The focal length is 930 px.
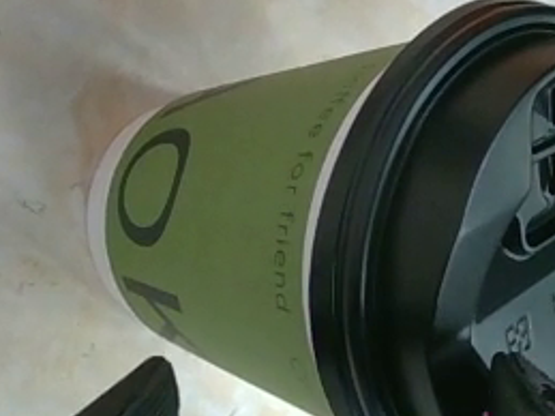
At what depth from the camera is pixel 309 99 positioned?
16.7cm

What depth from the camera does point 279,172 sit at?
15.8cm

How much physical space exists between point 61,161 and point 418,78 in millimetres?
112

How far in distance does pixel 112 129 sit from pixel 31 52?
0.03 m

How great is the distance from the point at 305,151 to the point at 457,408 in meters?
0.05

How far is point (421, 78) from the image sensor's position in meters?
0.14

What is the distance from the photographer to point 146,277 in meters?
0.20

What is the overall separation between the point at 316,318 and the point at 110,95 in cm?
11.4

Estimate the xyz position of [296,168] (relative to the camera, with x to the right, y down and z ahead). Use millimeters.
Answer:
(3, -6, 154)

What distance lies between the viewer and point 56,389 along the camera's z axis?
23.0cm

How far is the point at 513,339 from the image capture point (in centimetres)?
14.9

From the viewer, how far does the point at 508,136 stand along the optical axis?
0.14m

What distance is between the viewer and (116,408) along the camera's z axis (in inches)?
4.64

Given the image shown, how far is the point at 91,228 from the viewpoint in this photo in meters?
0.23

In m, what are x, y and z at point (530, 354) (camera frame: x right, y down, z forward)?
(0.043, 0.025, 0.153)

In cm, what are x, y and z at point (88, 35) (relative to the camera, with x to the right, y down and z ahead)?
(-4.5, -4.2, 23.0)
